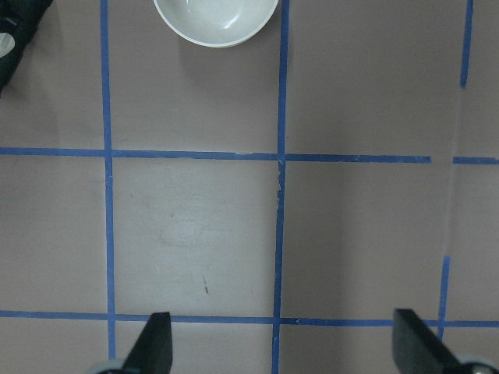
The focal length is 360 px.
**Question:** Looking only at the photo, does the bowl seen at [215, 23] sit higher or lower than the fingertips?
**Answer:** higher

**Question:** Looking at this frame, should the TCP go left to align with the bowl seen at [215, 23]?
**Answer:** yep

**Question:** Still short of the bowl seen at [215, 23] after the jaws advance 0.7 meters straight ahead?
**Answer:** nope

